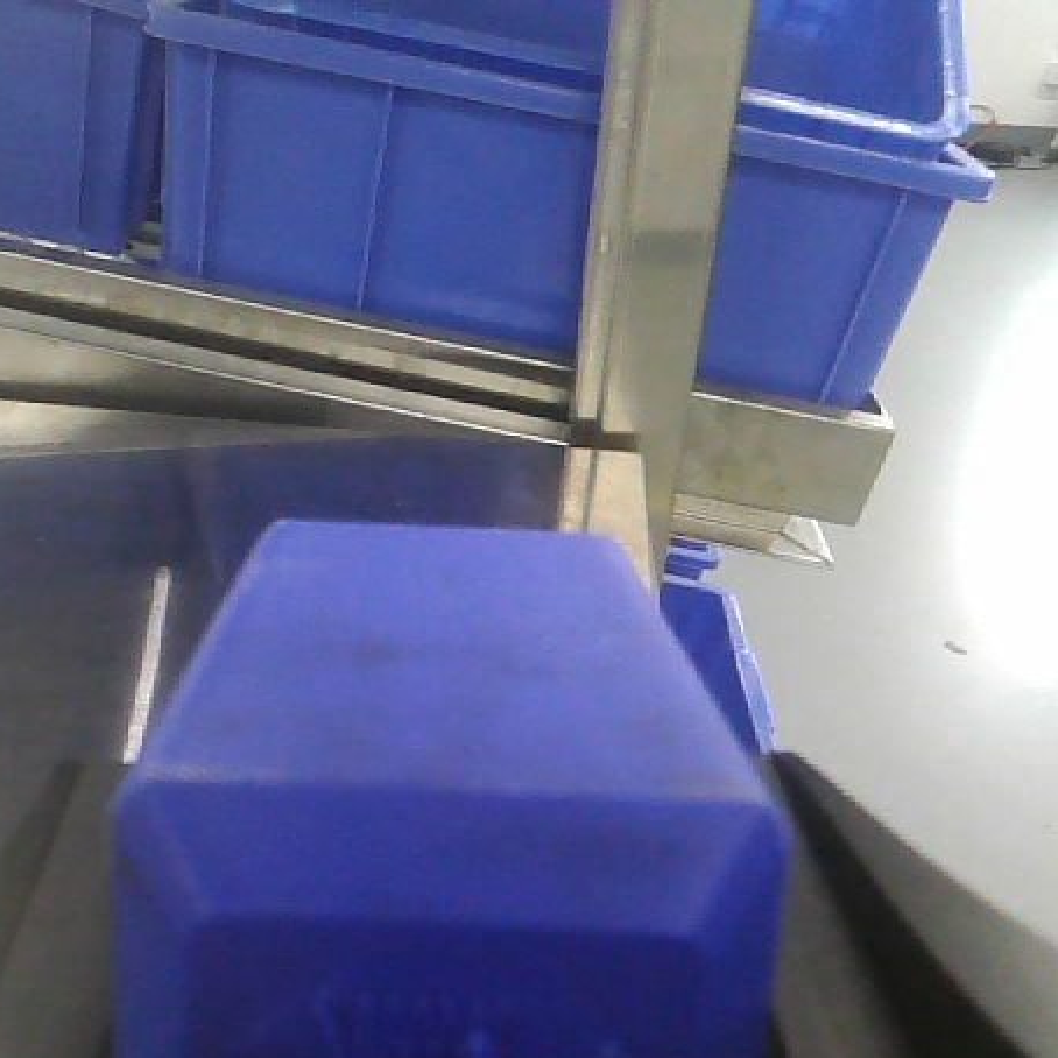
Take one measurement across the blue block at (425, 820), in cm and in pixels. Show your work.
True size ~ 4.2 cm
Opposite edges: (117, 820), (781, 820)
Apparent size = 781 - 117 = 664 px
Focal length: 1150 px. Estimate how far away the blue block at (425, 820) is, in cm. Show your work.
Depth = focal length * true size / apparent size = 1150 * 4.2 / 664 = 7.3 cm
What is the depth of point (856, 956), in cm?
8.7
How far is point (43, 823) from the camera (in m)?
0.10
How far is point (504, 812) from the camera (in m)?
0.07
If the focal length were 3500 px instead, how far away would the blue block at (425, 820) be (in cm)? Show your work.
Depth = focal length * true size / apparent size = 3500 * 4.2 / 664 = 22.1 cm
